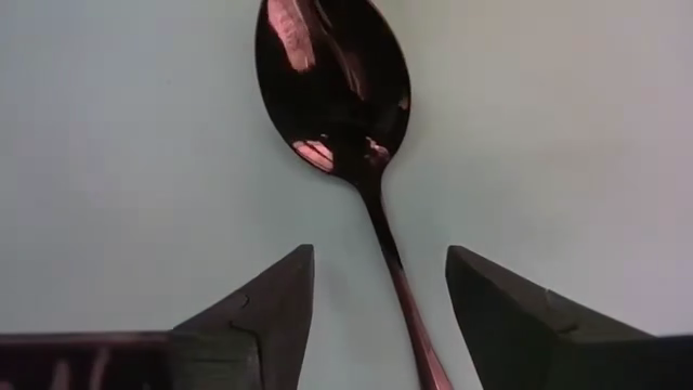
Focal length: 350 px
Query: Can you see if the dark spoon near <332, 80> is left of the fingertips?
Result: Yes
